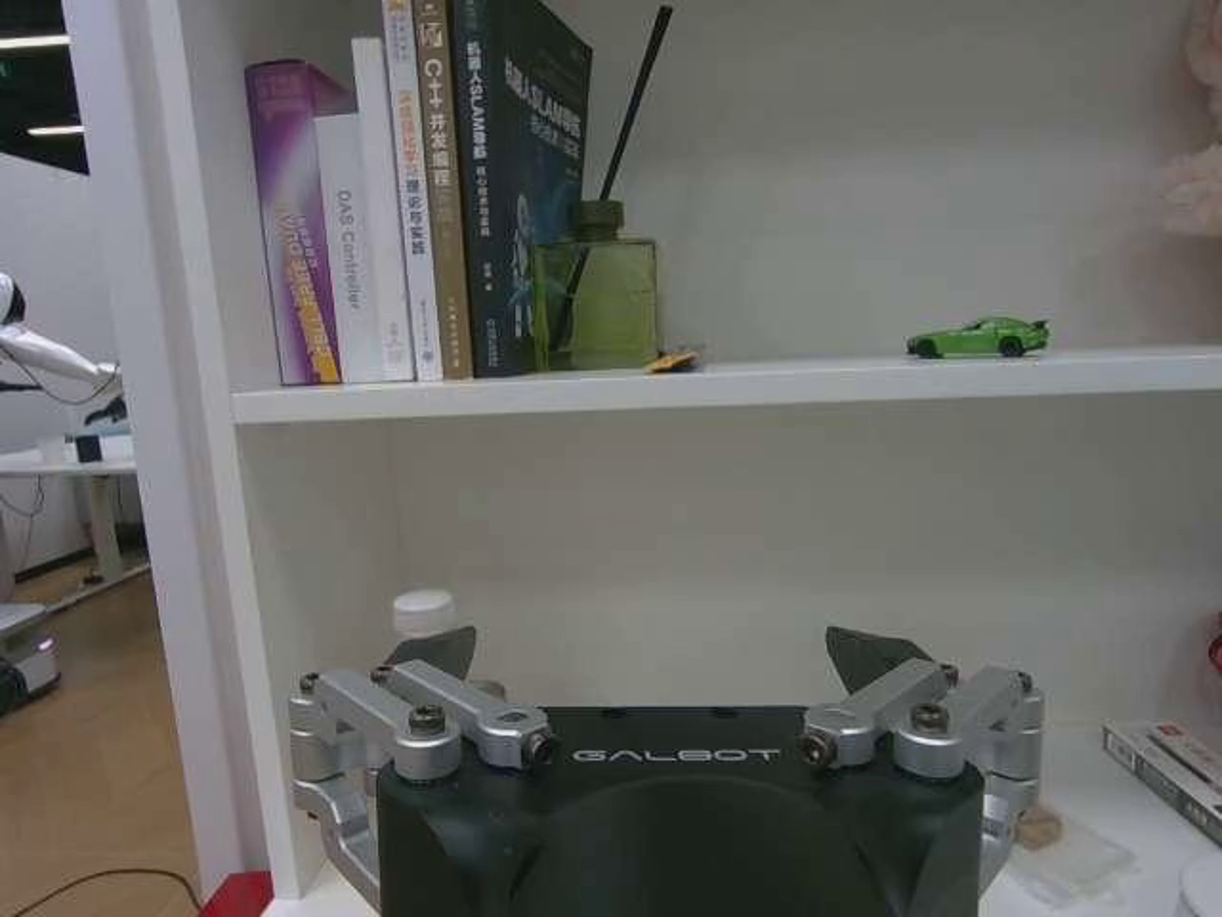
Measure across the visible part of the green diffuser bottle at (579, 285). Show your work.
True span ≈ 8.6 cm
Edge pixels: (535, 287), (656, 283)
Apparent span = sqrt((656 - 535)^2 + (287 - 283)^2) = 121 px
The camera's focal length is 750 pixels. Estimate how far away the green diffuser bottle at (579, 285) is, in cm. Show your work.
Distance = focal length * true span / apparent span = 750 * 8.6 / 121 = 53.3 cm
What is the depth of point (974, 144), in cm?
60.5
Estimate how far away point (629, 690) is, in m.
0.715
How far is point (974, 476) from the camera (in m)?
0.652
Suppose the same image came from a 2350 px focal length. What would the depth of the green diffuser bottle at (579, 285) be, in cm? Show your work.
Distance = focal length * true span / apparent span = 2350 * 8.6 / 121 = 167.0 cm
